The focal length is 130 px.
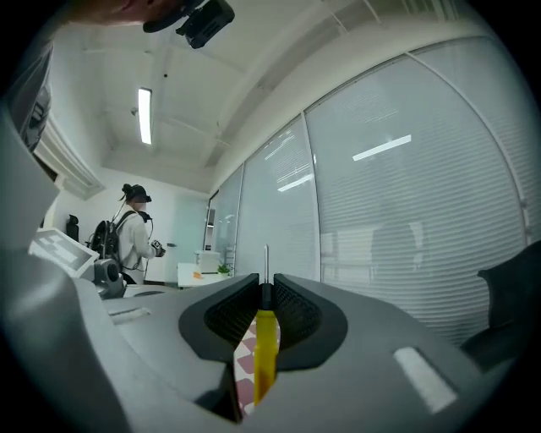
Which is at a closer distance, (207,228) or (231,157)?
(231,157)

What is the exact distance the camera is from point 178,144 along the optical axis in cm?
265.9

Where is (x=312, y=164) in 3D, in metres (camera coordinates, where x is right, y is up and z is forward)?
(0.292, 0.327, 0.825)

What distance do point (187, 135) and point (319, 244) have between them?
3527mm

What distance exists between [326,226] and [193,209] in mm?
3329

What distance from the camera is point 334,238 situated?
24.50 inches

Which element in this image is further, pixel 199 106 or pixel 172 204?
pixel 172 204

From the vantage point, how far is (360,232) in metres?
0.522

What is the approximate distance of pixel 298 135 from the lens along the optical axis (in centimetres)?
99.4

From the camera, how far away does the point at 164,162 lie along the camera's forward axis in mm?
2873

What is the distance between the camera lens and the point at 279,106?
136.8 cm

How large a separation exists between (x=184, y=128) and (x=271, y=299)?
3510 mm

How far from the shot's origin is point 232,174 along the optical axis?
213.0 cm

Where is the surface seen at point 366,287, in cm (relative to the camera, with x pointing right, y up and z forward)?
(42.9, -33.8, 43.7)

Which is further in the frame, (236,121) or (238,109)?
(236,121)

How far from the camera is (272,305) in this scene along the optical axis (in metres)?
0.097

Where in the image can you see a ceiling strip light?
[144,117]

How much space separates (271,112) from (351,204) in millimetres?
1671

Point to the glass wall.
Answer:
(379, 194)
